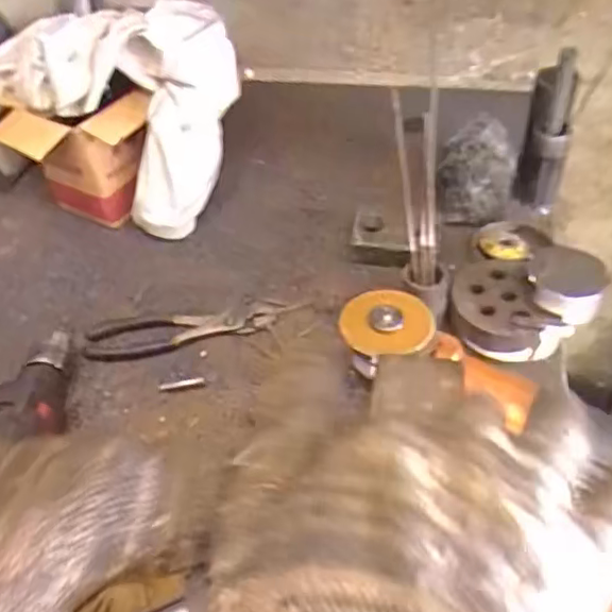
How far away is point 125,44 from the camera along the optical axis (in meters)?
0.68

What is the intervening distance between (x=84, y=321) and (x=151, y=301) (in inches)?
2.86

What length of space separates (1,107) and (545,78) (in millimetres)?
607

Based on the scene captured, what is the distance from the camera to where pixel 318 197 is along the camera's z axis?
2.608 feet

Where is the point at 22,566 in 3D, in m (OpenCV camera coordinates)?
(-0.085, 0.078, 0.190)

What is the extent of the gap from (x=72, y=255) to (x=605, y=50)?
2.517ft

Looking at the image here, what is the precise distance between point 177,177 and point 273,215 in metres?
0.13

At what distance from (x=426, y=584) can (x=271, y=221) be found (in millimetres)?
634

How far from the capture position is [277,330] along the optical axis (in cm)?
65.1

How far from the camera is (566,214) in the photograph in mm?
1039

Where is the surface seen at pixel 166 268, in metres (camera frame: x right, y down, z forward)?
(-0.159, -0.043, 0.722)

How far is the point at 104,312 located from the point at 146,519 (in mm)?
519

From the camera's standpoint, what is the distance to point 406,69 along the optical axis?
983mm

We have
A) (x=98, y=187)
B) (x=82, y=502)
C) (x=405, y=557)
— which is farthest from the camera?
(x=98, y=187)

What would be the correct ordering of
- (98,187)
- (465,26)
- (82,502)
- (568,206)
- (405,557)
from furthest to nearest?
(568,206)
(465,26)
(98,187)
(82,502)
(405,557)

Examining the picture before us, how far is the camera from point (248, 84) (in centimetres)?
94.7

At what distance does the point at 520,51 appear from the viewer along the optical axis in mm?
915

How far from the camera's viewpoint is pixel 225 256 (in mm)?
733

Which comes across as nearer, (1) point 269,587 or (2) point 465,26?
(1) point 269,587

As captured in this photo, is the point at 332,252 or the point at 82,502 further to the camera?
the point at 332,252

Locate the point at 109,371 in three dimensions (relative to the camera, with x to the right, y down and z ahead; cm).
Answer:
(-19.8, 6.6, 64.0)

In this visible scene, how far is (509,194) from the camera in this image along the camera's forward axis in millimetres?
734

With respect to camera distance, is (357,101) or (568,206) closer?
(357,101)
